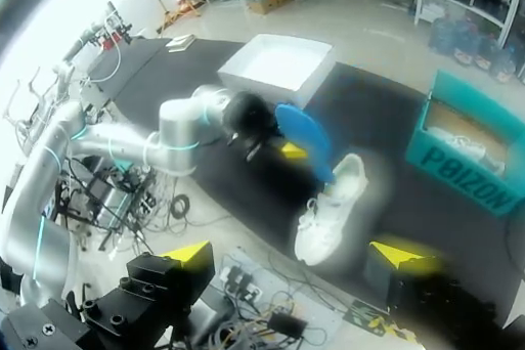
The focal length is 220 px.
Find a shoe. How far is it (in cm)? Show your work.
Location: (321, 225)
Edge pixels: (306, 262), (355, 154)
Apparent size = sqrt((355 - 306)**2 + (262 - 154)**2) = 119 px
Real size ~ 28.0 cm
Distance from the camera = focal length * real size / apparent size = 220 * 28.0 / 119 = 51.8 cm
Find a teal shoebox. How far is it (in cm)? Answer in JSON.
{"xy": [455, 108], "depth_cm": 59.2}
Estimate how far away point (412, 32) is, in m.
1.982
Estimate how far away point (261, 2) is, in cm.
247.3
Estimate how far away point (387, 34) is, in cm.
202.0
